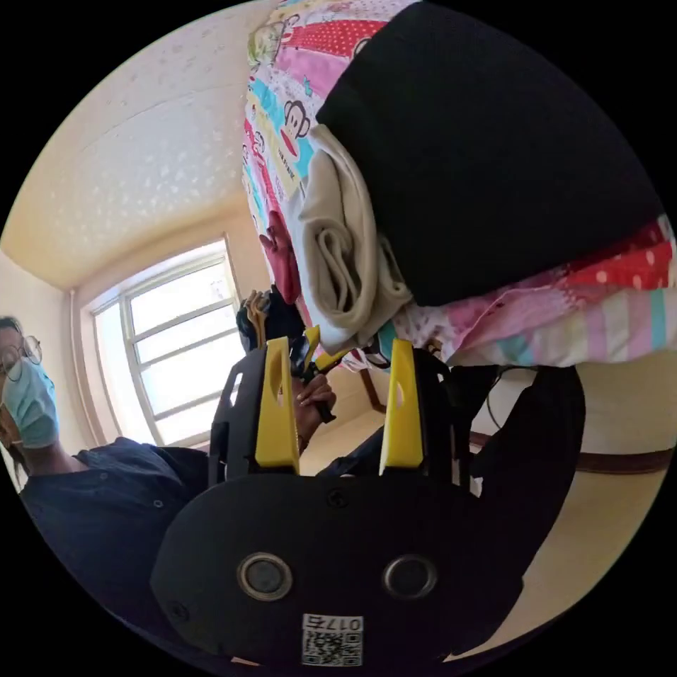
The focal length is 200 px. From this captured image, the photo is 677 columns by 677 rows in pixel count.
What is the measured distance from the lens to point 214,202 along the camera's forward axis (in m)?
1.394

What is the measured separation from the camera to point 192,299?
1682 mm

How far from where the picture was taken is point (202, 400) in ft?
5.305

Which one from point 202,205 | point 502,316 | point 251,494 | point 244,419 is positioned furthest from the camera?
point 202,205

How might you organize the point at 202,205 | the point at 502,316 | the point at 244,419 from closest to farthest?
1. the point at 244,419
2. the point at 502,316
3. the point at 202,205

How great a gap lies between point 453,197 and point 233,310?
79.29 inches

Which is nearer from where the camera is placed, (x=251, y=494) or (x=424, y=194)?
(x=251, y=494)

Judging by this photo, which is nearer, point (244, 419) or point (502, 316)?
point (244, 419)

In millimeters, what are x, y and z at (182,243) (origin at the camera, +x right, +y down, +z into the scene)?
(-1572, -975, 1490)

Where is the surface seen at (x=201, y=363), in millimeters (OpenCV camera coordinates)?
(-1359, 237, 1662)

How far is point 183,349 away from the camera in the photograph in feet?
5.268

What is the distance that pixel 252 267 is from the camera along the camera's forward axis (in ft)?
5.526

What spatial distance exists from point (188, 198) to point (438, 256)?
6.918 ft

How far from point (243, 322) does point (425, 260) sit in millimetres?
807

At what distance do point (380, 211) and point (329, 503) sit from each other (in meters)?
0.224

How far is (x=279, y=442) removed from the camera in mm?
62

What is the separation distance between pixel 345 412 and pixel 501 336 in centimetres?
202.0

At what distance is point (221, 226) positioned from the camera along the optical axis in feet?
5.262

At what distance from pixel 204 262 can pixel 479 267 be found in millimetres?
2330

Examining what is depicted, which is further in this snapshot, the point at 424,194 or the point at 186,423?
the point at 186,423

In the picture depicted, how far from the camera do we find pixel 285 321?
850 mm

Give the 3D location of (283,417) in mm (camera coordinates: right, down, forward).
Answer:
(-21, 31, 71)

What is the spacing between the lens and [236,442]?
61 mm
